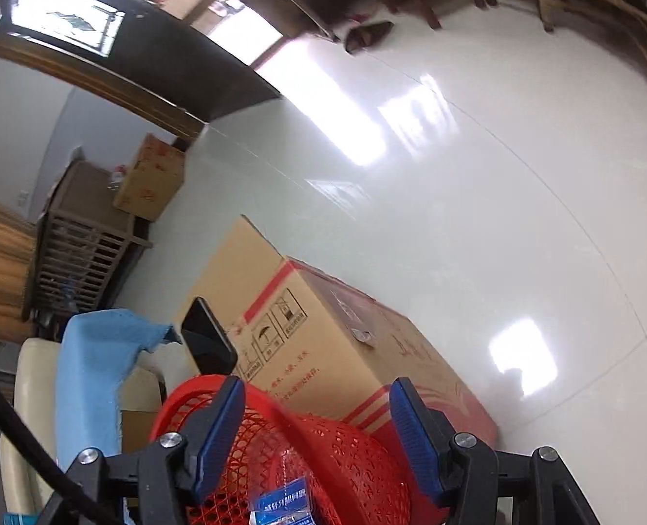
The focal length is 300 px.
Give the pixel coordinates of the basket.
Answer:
(359,451)

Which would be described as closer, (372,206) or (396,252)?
(396,252)

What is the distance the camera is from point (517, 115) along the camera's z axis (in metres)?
0.646

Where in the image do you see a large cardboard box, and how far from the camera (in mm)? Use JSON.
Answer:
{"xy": [334, 349], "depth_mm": 282}

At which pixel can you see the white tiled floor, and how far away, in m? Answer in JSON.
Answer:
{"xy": [505, 203], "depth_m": 0.619}

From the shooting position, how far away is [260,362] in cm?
33.2

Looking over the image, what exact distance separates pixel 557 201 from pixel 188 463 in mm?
778

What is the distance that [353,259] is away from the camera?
0.844 m

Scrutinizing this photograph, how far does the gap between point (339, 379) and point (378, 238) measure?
0.592 m

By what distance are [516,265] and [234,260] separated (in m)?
0.572

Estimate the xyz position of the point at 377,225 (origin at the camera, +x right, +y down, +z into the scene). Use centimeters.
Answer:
(15.0, -10.6, 83.1)

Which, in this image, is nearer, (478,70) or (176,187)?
(478,70)

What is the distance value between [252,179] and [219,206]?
0.245 metres

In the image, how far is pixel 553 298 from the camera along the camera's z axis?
19.30 inches

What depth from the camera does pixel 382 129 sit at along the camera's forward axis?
0.931 m

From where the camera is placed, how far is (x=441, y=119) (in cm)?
79.9

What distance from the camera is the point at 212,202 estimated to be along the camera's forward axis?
1.488 meters

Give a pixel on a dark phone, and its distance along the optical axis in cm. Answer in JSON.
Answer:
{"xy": [208, 339], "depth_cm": 39.2}

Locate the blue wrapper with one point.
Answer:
[290,514]

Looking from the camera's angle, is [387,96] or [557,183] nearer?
[557,183]

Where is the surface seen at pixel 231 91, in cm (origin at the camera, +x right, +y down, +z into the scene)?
(-52.9, -103.9, 152.0)

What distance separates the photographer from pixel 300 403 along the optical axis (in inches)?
10.93
